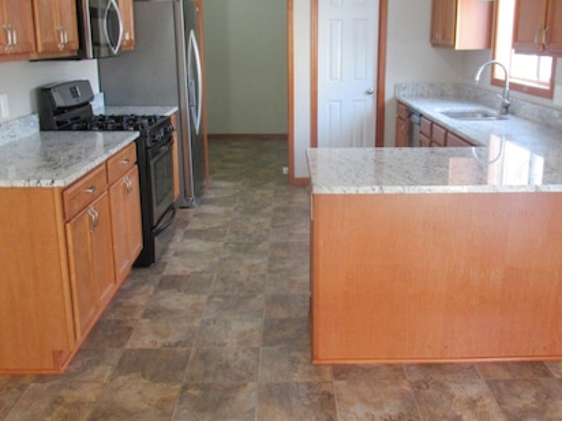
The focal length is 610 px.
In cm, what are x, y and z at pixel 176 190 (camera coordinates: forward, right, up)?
(519, -88, 17)

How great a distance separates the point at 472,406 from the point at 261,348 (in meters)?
1.05

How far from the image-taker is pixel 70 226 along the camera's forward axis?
2769 mm

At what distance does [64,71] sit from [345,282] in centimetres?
284

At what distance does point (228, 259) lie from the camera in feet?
14.0

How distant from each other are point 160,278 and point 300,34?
3092 mm

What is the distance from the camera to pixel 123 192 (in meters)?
3.63

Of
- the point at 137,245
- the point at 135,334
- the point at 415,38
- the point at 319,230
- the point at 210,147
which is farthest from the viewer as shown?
the point at 210,147

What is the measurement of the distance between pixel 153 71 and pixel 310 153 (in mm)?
2560

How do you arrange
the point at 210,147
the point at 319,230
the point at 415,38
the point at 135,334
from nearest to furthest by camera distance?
the point at 319,230
the point at 135,334
the point at 415,38
the point at 210,147

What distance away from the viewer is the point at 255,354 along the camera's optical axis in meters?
3.01

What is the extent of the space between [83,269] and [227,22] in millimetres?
6257

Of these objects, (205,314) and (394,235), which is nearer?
(394,235)

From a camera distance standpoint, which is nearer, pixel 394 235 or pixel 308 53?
pixel 394 235

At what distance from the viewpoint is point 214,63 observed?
8.66 meters

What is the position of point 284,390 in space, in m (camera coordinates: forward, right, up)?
(2.69, 0.02, -0.78)

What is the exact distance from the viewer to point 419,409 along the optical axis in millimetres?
2531

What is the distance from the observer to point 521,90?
446 cm

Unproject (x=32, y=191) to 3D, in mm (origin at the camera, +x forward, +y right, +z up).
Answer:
(2643, -1056, 82)

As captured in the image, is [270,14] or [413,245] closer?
[413,245]

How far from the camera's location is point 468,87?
18.7ft

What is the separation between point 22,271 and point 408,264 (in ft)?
5.58

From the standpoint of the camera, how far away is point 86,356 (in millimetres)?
3017
